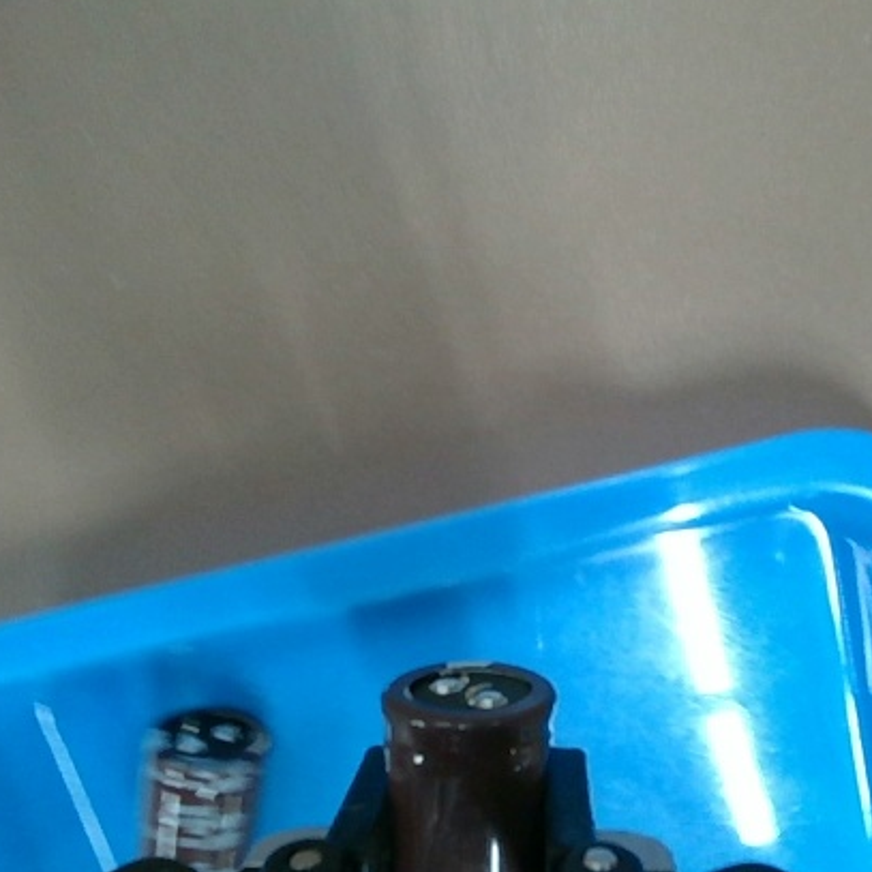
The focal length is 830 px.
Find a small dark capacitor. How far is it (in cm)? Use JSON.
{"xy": [202, 789], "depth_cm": 20.7}
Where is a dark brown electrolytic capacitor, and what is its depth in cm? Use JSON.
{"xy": [470, 772], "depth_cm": 13.5}
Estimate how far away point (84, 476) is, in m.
0.21
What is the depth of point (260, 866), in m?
0.12
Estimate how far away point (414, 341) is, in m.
0.20
